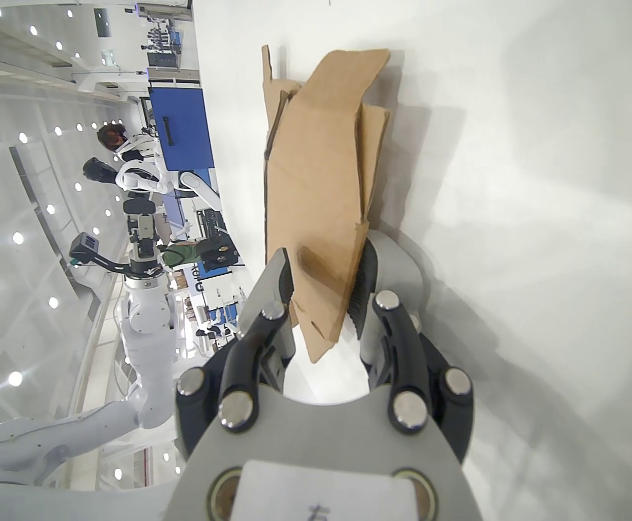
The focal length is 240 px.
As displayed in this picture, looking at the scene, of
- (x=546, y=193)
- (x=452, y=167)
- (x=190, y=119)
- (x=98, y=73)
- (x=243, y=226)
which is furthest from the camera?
(x=98, y=73)

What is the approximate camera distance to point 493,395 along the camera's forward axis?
8.2 cm

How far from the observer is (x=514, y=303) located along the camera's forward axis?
7.2 cm

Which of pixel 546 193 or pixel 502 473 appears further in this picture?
pixel 502 473

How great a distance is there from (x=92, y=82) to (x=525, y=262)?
7.744 meters

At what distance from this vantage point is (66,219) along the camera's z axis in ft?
14.181

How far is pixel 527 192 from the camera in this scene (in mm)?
64

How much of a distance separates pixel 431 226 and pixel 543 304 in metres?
0.042

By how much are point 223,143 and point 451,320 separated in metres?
0.468

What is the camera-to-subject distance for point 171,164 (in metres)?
1.270

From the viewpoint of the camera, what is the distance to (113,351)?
440.2cm

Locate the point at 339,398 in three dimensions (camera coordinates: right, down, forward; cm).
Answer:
(1.9, 13.6, 20.6)

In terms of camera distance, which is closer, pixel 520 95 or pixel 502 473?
pixel 520 95

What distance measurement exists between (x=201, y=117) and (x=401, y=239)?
1457 millimetres

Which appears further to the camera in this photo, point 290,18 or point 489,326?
point 290,18

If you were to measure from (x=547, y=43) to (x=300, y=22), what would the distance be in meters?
0.147

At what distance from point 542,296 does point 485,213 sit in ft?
0.095

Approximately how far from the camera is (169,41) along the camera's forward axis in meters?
4.696

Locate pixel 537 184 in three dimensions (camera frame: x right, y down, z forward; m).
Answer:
(0.059, -0.017, 0.061)

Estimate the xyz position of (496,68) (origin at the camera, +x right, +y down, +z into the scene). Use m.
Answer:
(0.050, -0.051, 0.063)

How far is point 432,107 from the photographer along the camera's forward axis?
0.083 meters

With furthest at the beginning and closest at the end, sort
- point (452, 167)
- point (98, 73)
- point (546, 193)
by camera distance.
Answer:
1. point (98, 73)
2. point (452, 167)
3. point (546, 193)

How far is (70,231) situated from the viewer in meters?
4.412
